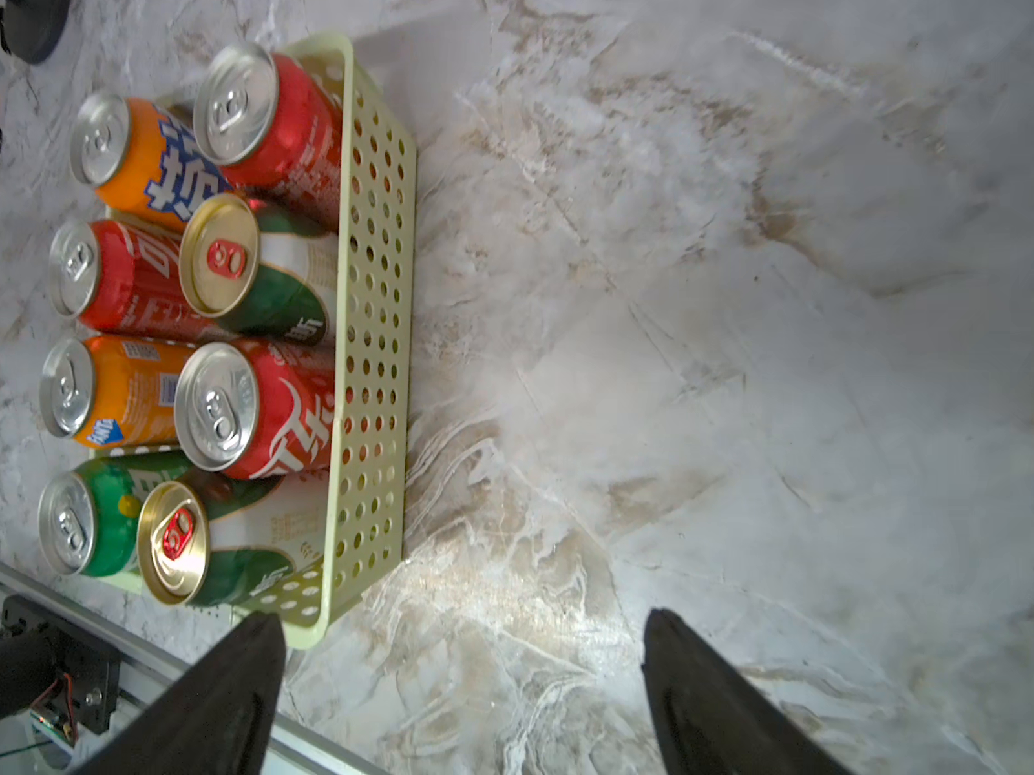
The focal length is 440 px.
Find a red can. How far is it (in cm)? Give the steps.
Position in the image: (267, 122)
Opposite edges: (198, 93), (340, 157)
Apparent size = sqrt((340 - 198)**2 + (157 - 93)**2) = 156 px
Actual size ~ 7.4 cm
Depth = focal length * actual size / apparent size = 440 * 7.4 / 156 = 20.9 cm
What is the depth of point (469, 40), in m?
0.288
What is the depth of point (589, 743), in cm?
23.7
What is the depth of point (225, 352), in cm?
20.0
